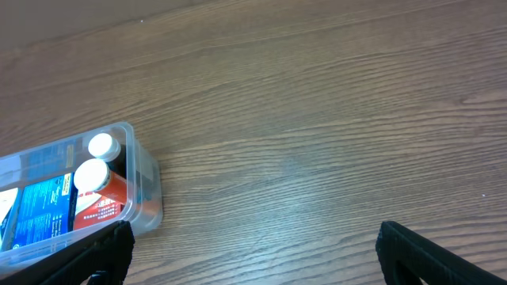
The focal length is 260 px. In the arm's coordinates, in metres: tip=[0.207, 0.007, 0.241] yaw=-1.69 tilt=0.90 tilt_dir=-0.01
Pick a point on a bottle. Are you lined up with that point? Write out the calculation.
Bottle: pixel (96, 179)
Spot straight below the gripper: (280, 260)
Gap right in the picture ≈ -0.177 m
Gap up in the picture ≈ 0.070 m
Picture right, in the arm's axes = (cos(yaw), sin(yaw)) = (cos(-1.69), sin(-1.69)) = (-0.119, -0.993)
Picture up, in the arm's axes = (-sin(yaw), cos(yaw)) = (0.993, -0.119)
Move = gap right * picture right + gap up * picture up = -0.177 * (-0.119, -0.993) + 0.070 * (0.993, -0.119) = (0.091, 0.167) m
Target = tip + move = (0.207, 0.007) + (0.091, 0.167) = (0.298, 0.174) m
Length of the move = sqrt(0.091^2 + 0.167^2) = 0.190 m
Lined up (within 0.02 m)? 0.190 >= 0.02, so no
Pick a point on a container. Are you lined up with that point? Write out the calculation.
Container: pixel (53, 159)
Spot straight below the gripper: (280, 260)
Gap right in the picture ≈ -0.317 m
Gap up in the picture ≈ 0.128 m
Picture right, in the arm's axes = (cos(yaw), sin(yaw)) = (cos(-1.69), sin(-1.69)) = (-0.119, -0.993)
Picture up, in the arm's axes = (-sin(yaw), cos(yaw)) = (0.993, -0.119)
Move = gap right * picture right + gap up * picture up = -0.317 * (-0.119, -0.993) + 0.128 * (0.993, -0.119) = (0.165, 0.300) m
Target = tip + move = (0.207, 0.007) + (0.165, 0.300) = (0.372, 0.307) m
Length of the move = sqrt(0.165^2 + 0.300^2) = 0.342 m
Lined up (within 0.02 m)? 0.342 >= 0.02, so no
